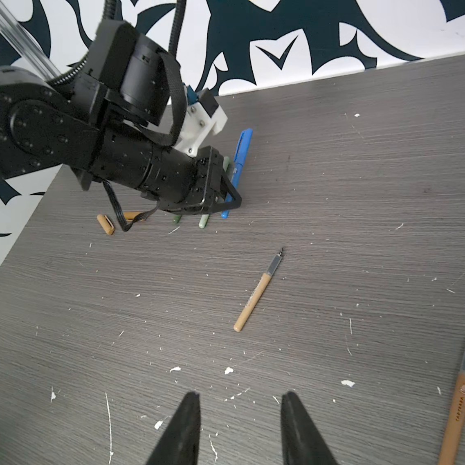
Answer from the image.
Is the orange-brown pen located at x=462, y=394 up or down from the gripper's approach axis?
Down.
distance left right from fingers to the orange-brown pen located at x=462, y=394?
Right: 202mm.
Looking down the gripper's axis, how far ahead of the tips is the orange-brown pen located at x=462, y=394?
Roughly 103mm.
